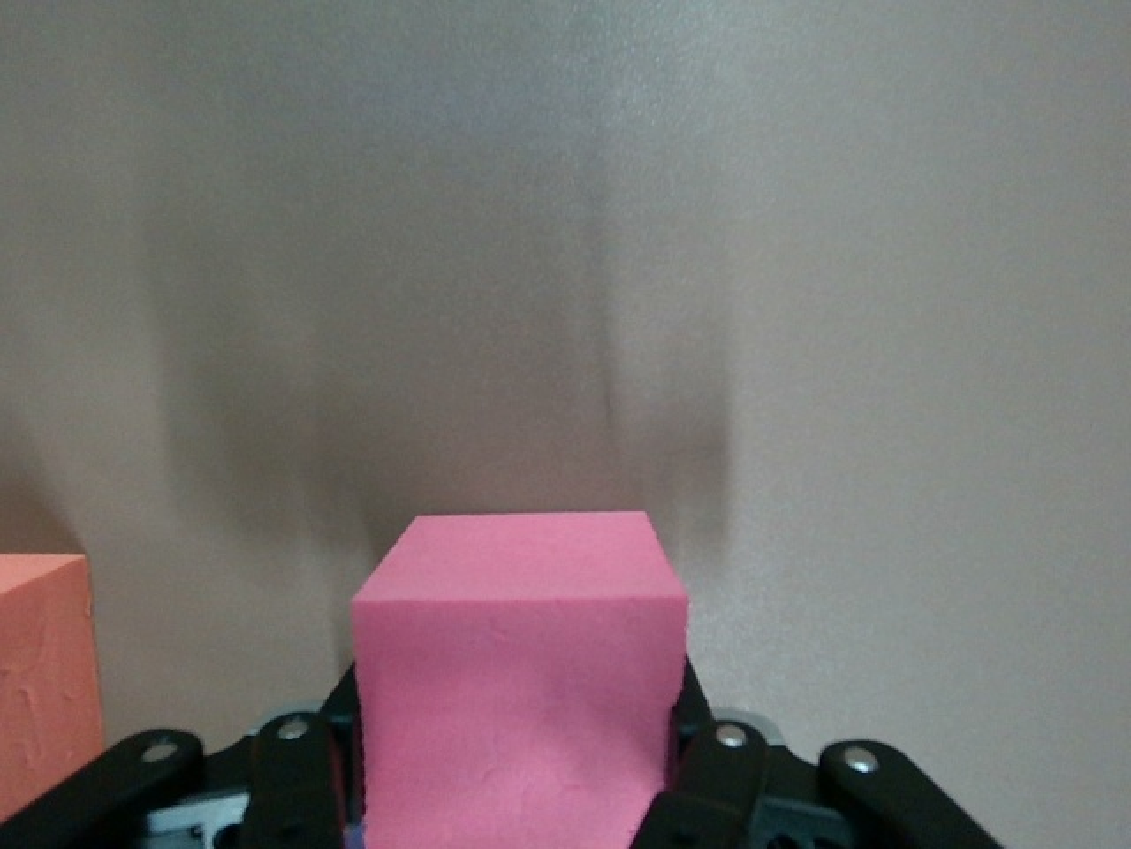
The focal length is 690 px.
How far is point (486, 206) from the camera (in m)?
0.169
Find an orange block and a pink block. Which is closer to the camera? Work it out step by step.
Orange block: pixel (48, 664), depth ≈ 16.9 cm
Pink block: pixel (520, 641), depth ≈ 11.9 cm
Compare the depths: 11.9 < 16.9
Closer: pink block
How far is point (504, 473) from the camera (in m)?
0.177
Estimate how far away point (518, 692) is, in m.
0.121
